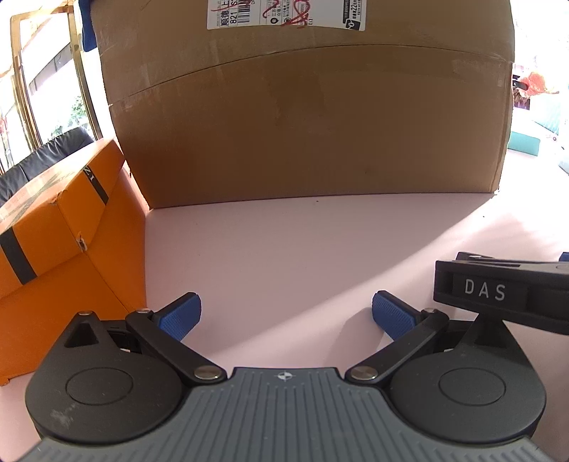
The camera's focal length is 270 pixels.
Looking through the camera, the orange box @ (60, 242) is about 10.1 cm away.
The range from the camera to the pink tabletop @ (301, 248) is 20.7 cm.
Looking at the surface at (461, 352) and the large brown cardboard box @ (301, 107), the one further back is the large brown cardboard box @ (301, 107).
The camera is separated from the surface at (201, 236) by 24.3 cm.
From where the picture was taken, the surface at (236, 269) is about 20.0 cm away.
Of the surface at (514, 230) and the surface at (200, 366), nearest the camera position is the surface at (200, 366).
